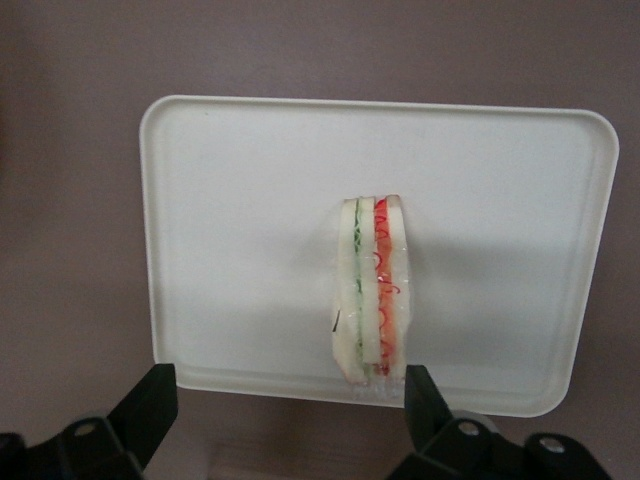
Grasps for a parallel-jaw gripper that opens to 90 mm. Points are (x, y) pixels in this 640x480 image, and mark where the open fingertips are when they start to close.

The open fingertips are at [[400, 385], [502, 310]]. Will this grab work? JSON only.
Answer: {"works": false, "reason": "misses"}

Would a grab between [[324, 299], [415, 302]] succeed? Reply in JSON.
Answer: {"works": true}

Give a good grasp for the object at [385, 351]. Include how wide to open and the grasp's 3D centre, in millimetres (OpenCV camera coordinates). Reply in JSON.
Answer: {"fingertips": [[320, 286], [421, 292]], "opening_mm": 69, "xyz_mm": [33, 31, 268]}

